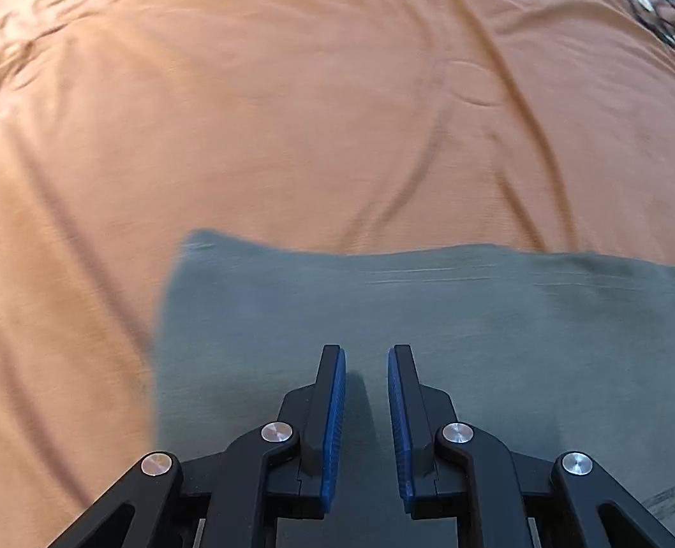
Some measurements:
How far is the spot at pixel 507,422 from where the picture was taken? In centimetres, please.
14.5 cm
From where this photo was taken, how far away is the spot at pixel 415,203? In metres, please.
0.200 m
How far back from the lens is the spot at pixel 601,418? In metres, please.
0.144 m
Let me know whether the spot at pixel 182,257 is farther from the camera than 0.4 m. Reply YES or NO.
NO
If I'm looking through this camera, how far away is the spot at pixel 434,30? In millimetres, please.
266 mm
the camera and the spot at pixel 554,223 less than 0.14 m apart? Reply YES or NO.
NO
